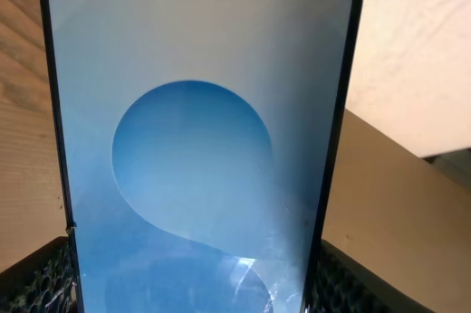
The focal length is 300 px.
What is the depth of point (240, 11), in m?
0.07
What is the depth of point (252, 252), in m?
0.09
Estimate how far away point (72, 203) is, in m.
0.09
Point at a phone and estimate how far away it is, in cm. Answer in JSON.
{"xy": [198, 72], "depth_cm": 7.4}
